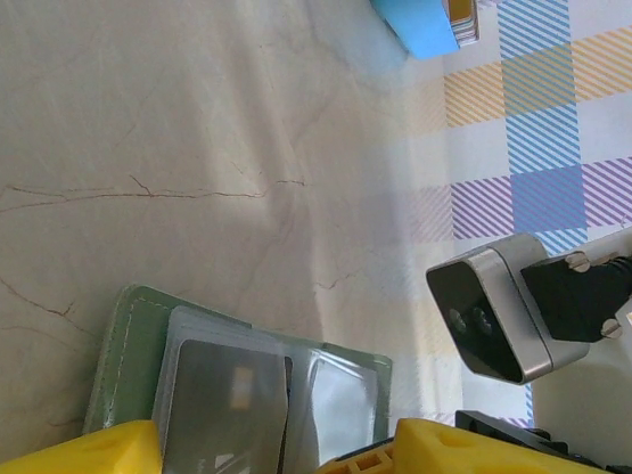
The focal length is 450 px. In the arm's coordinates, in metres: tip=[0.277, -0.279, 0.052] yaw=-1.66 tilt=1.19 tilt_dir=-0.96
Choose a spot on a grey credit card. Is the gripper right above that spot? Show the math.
Grey credit card: pixel (228, 413)
Where the gripper would land: (175, 435)
Gap right in the picture ≈ 0.021 m
Gap up in the picture ≈ 0.003 m
Picture right, in the arm's axes = (cos(yaw), sin(yaw)) = (cos(-1.66), sin(-1.66)) = (-0.089, -0.996)
Picture up, in the arm's axes = (-sin(yaw), cos(yaw)) = (0.996, -0.089)
Move = gap right × picture right + gap up × picture up = 0.021 × (-0.089, -0.996) + 0.003 × (0.996, -0.089) = (0.001, -0.021) m
Goal = tip + move = (0.277, -0.279) + (0.001, -0.021) = (0.278, -0.300) m
Length of the move = √(0.001² + (-0.021)²) = 0.021 m
Lined up (within 0.02 m)? 0.021 ≥ 0.02, so no
